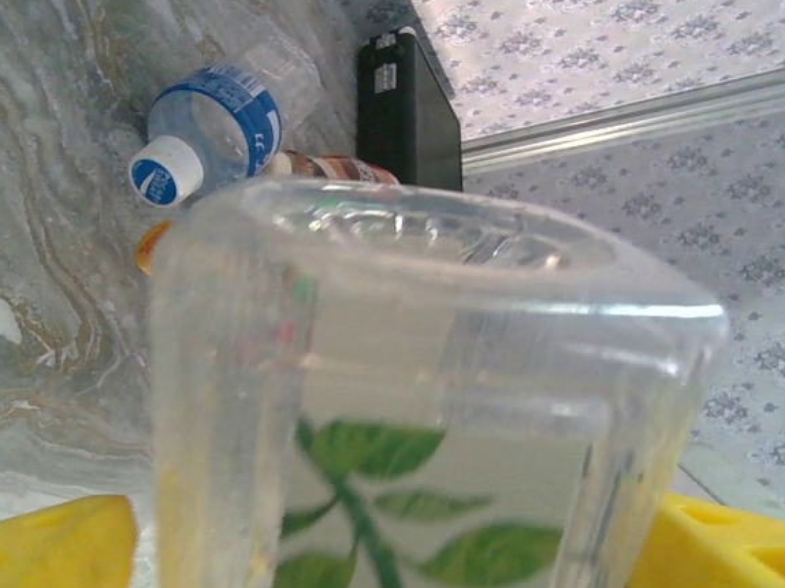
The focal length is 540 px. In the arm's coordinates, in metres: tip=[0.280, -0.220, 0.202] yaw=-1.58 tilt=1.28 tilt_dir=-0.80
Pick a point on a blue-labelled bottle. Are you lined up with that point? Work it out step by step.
Blue-labelled bottle: pixel (219, 122)
Where the gripper would land if it went straight down: left of the image
Gap right in the image ≈ 0.093 m
Gap up in the image ≈ 0.186 m
Image right, in the arm's axes = (cos(yaw), sin(yaw)) = (cos(-1.58), sin(-1.58)) = (-0.009, -1.000)
Image up, in the arm's axes = (-sin(yaw), cos(yaw)) = (1.000, -0.009)
Move = gap right × image right + gap up × image up = 0.093 × (-0.009, -1.000) + 0.186 × (1.000, -0.009) = (0.185, -0.095) m
Target = tip + move = (0.280, -0.220) + (0.185, -0.095) = (0.465, -0.315) m
Length of the move = √(0.185² + (-0.095)²) = 0.208 m
Lined up (within 0.02 m)? 0.208 ≥ 0.02, so no
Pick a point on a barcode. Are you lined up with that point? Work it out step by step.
Barcode: pixel (250, 84)
Where the gripper would land if it went straight down: left of the image
Gap right in the image ≈ 0.109 m
Gap up in the image ≈ 0.220 m
Image right, in the arm's axes = (cos(yaw), sin(yaw)) = (cos(-1.58), sin(-1.58)) = (-0.009, -1.000)
Image up, in the arm's axes = (-sin(yaw), cos(yaw)) = (1.000, -0.009)
Move = gap right × image right + gap up × image up = 0.109 × (-0.009, -1.000) + 0.220 × (1.000, -0.009) = (0.219, -0.111) m
Target = tip + move = (0.280, -0.220) + (0.219, -0.111) = (0.499, -0.331) m
Length of the move = √(0.219² + (-0.111)²) = 0.246 m
Lined up (within 0.02 m)? 0.246 ≥ 0.02, so no
